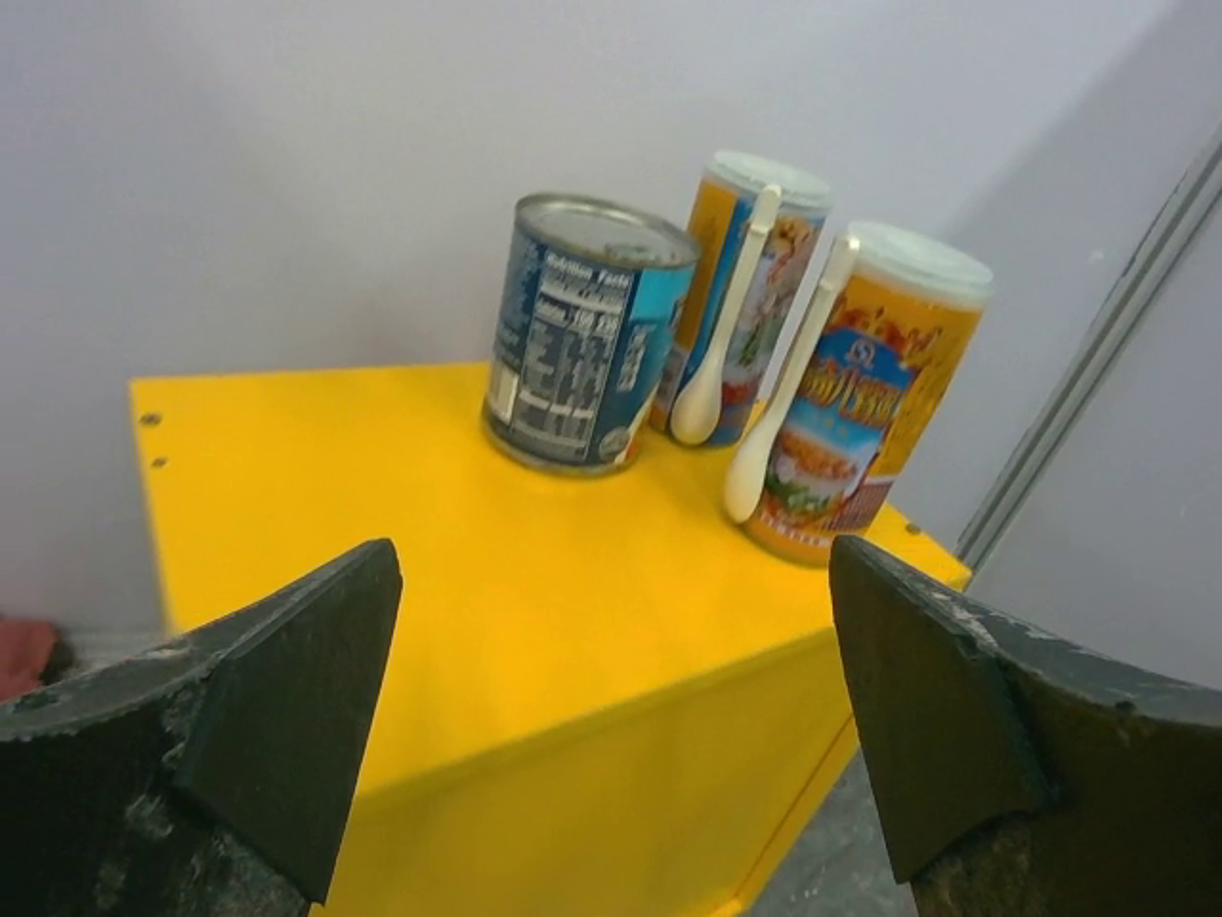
**Can the hand, opened 2 inches, get around the tall can at (600, 268)?
A) No
B) Yes**
A)

**Let me know the length of the tall can at (600, 268).
A) 9.1 inches
B) 5.2 inches**
B)

**wondering how long the tin at (905, 316) is
A) 5.9 inches
B) 1.2 inches
C) 2.7 inches**
A)

**Okay, the white lid at (745, 170) versus the tin at (905, 316): which one's closer to the camera?
A) the white lid
B) the tin**
B)

